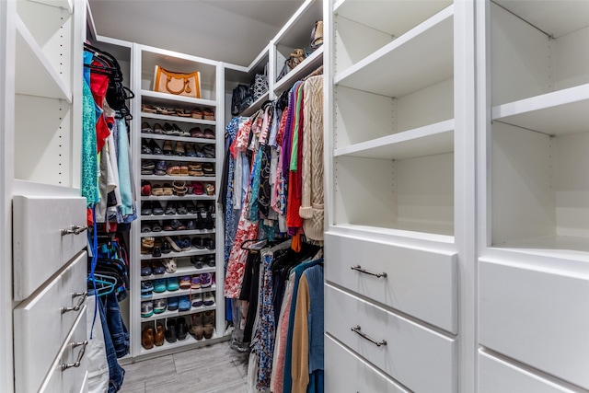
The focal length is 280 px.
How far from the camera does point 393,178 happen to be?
142 cm

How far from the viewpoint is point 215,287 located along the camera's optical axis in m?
2.42

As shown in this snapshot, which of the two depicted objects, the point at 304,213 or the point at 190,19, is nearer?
the point at 304,213

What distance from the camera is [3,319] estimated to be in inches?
20.1

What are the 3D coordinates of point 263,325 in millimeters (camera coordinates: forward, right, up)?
(1616, -179, -749)

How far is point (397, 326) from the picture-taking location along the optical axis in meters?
0.91

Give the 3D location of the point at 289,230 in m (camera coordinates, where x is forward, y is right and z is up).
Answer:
(1.50, -0.03, -0.18)

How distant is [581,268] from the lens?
0.55m

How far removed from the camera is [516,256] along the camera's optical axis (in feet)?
2.13

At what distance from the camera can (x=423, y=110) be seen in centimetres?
129

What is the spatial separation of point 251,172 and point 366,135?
3.14 ft

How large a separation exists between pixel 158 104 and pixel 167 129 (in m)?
0.25

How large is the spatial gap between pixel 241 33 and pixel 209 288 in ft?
7.24

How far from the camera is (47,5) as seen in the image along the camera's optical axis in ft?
3.27

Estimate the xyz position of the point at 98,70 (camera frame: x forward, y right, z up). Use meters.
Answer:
(1.42, -1.00, 0.64)

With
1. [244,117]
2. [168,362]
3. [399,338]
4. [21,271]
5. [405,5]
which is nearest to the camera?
[21,271]

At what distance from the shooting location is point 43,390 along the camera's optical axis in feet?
2.06

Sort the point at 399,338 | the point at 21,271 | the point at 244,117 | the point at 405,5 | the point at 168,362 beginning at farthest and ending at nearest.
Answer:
the point at 244,117
the point at 168,362
the point at 405,5
the point at 399,338
the point at 21,271

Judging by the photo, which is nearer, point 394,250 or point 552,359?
point 552,359

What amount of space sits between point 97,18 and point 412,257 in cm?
271

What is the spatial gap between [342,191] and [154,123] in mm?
1954

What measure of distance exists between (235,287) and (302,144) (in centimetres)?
124

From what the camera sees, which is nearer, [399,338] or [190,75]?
[399,338]
